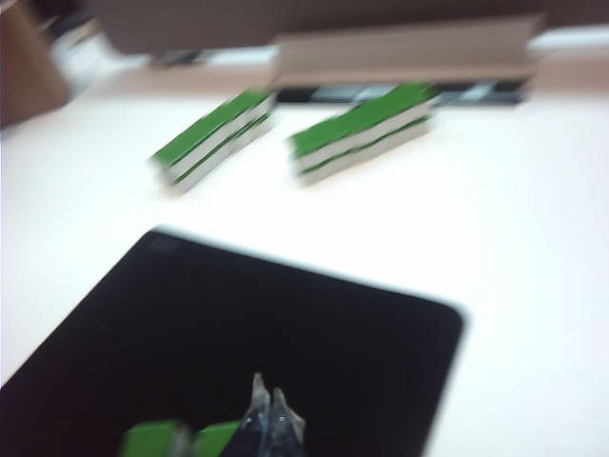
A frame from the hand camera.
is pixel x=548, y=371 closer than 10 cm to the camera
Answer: nope
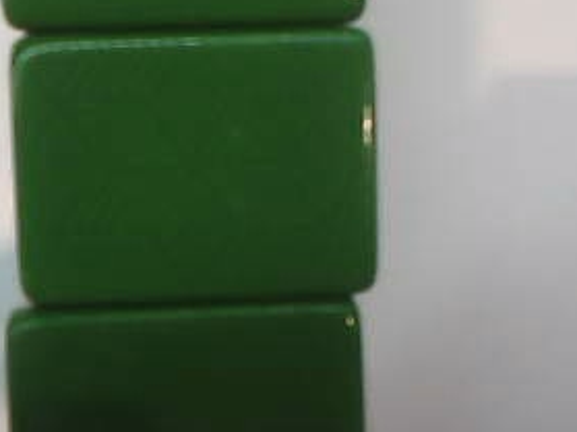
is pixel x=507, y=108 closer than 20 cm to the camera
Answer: yep
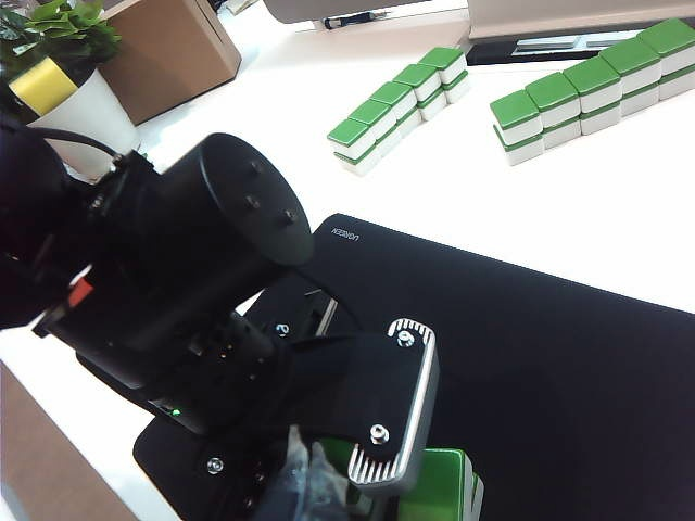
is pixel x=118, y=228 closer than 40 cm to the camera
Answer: yep
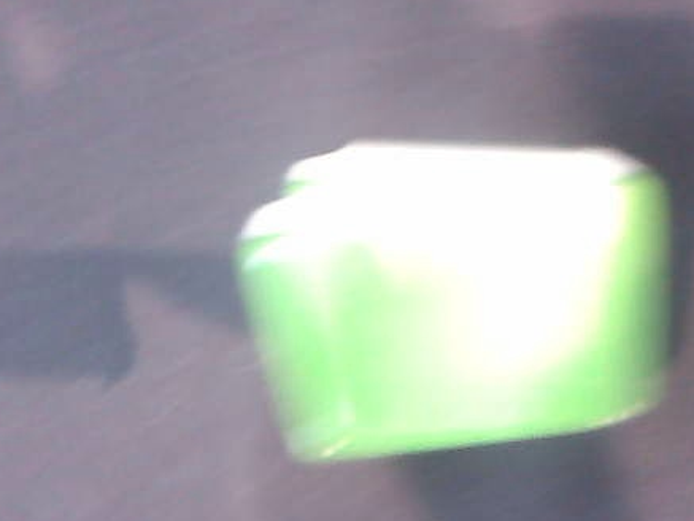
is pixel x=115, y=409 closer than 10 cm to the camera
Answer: nope
